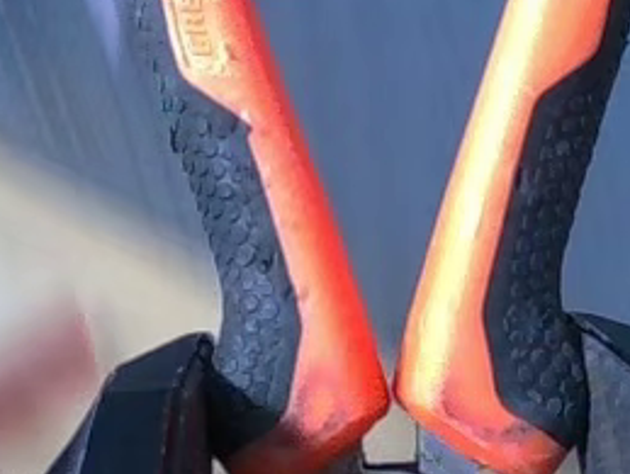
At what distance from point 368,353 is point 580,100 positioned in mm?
29

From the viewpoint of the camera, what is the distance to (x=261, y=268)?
0.278 feet

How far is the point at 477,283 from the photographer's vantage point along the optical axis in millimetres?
84

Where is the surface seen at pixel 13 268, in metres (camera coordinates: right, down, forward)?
(-0.156, 0.017, 0.493)

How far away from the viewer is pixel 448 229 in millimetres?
86

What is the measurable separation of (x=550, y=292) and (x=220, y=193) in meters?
0.031

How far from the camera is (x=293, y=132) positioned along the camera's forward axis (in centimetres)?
8.8

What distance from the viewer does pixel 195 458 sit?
0.083 metres

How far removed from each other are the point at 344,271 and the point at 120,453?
0.026 metres

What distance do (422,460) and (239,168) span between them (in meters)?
0.032

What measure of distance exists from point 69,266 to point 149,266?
4.4 centimetres

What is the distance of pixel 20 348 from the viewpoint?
447 mm

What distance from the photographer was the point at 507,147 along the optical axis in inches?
3.32

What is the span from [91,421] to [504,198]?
0.040 metres

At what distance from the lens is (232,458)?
86mm

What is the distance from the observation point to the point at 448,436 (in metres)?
0.084

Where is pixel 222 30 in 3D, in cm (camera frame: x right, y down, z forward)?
(-0.8, -1.8, 8.7)

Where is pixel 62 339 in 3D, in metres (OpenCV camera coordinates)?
(-0.119, 0.048, 0.448)
